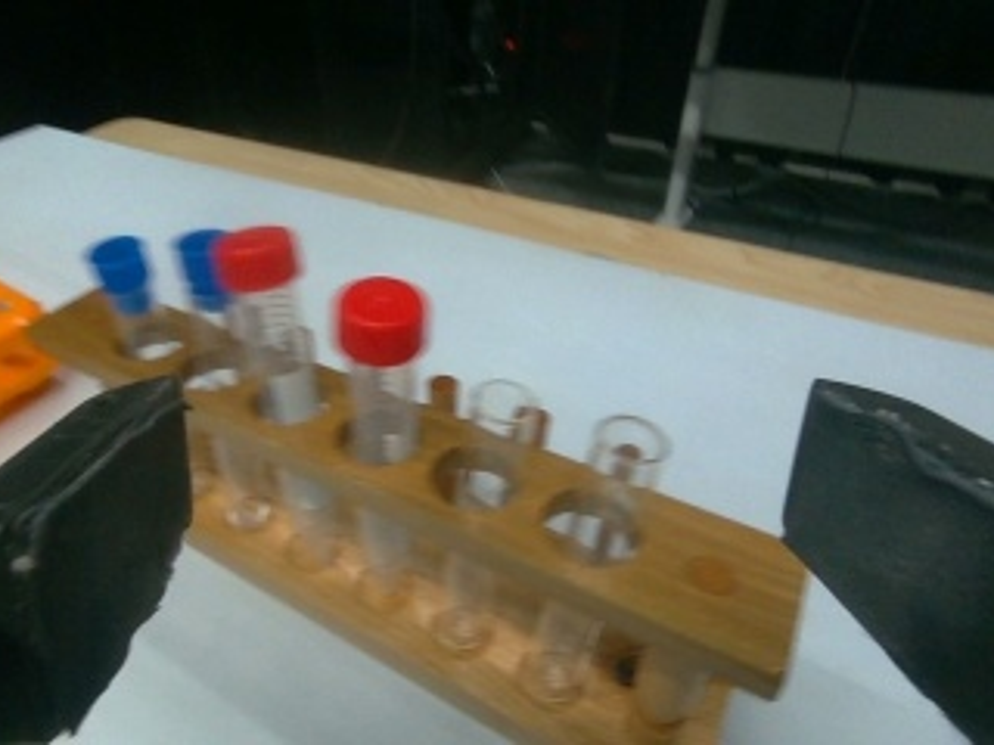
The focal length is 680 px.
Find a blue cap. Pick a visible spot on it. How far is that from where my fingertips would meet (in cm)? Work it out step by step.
Where the fingertips would meet: at (471, 411), depth ≈ 11.2 cm
Blue cap: at (116, 256), depth ≈ 19.0 cm
Forward = object depth - fingertip depth = 19.0 - 11.2 = 7.8 cm
Right of the fingertips ≈ -9.4 cm
Down from the fingertips ≈ -3.9 cm
Total distance = sqrt(forward^2 + right^2 + down^2) = sqrt(7.8^2 + (-9.4)^2 + (-3.9)^2) = 12.8 cm
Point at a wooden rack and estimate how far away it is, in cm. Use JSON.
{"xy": [697, 603], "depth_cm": 14.0}
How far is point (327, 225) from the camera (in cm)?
46.3
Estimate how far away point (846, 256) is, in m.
1.614
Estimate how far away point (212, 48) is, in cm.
160.4
